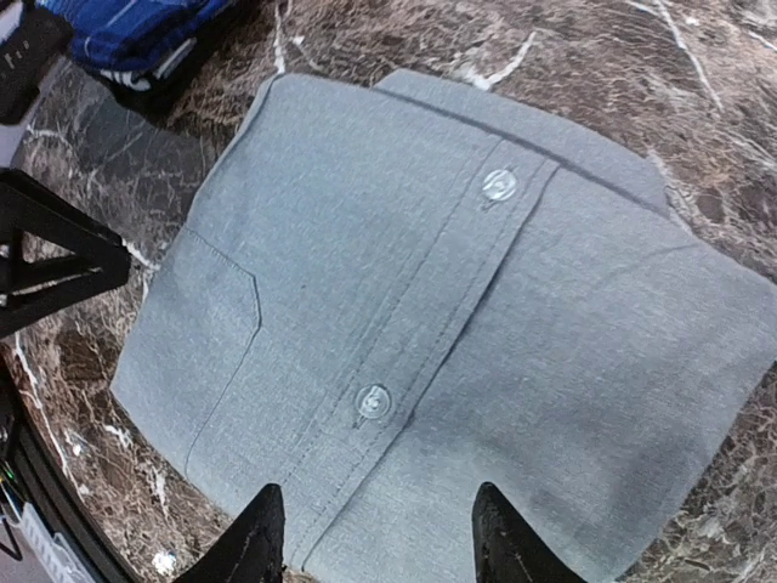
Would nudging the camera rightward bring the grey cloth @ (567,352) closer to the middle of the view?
yes
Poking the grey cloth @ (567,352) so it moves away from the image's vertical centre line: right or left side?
left
